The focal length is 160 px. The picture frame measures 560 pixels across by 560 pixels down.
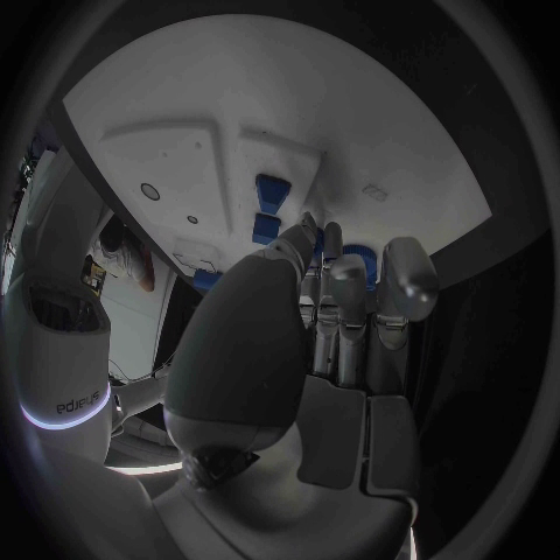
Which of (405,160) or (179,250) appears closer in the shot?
(405,160)

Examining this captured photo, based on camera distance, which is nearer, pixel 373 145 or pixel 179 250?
pixel 373 145

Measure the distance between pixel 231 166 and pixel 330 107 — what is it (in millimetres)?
75

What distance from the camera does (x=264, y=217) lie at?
0.133 meters

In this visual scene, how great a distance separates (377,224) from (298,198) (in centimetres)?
7.8

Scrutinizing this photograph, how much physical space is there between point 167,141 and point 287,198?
94 millimetres

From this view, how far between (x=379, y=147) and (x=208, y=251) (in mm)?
222

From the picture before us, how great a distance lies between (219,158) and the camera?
0.095 meters

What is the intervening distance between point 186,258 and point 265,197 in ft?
0.628

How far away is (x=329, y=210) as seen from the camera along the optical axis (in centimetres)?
12.8

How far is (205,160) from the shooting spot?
9.0 centimetres

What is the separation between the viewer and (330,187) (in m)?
0.108

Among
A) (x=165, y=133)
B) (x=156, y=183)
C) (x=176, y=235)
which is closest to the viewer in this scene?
(x=165, y=133)

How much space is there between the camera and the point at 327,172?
0.321 ft

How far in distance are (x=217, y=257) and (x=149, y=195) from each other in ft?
0.436

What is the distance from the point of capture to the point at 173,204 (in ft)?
0.433

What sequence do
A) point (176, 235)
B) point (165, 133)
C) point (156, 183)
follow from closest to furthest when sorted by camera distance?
point (165, 133) < point (156, 183) < point (176, 235)

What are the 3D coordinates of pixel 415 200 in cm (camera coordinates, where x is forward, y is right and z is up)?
(9.4, 10.5, 5.1)

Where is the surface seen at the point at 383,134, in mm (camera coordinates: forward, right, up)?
(66, 57, 67)

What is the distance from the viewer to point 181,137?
7.3cm

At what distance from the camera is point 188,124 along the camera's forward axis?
0.231 ft

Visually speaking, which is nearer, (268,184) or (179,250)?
(268,184)

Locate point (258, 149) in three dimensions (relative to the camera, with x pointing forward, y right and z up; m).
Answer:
(0.082, -0.015, 0.062)
